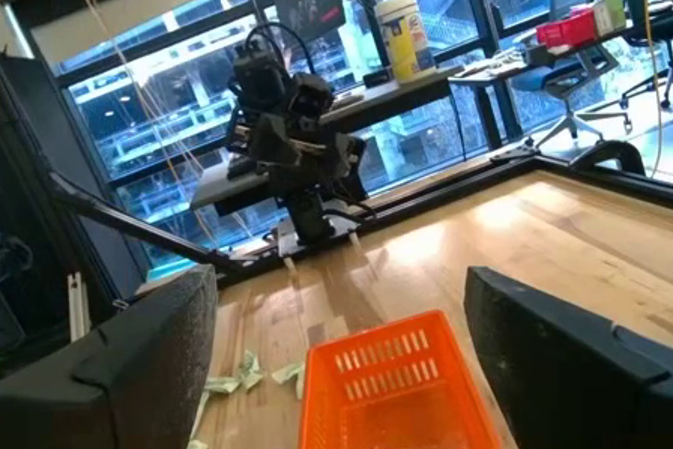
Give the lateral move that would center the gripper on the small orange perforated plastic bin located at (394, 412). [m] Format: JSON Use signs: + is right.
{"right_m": 0.062}
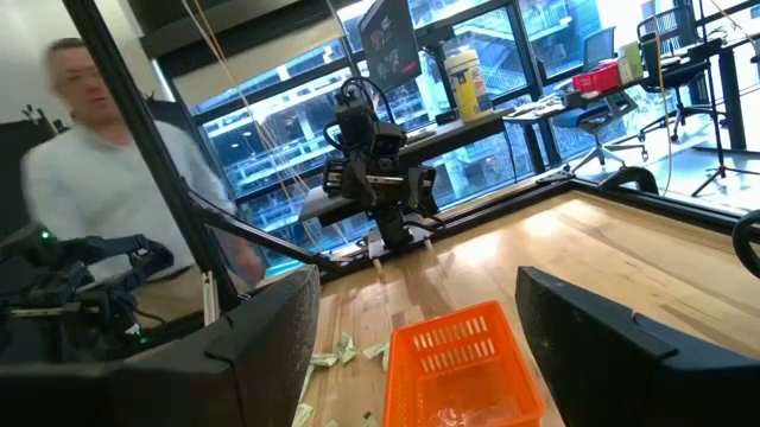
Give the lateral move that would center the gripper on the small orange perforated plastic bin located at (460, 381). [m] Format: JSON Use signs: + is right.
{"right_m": 0.062}
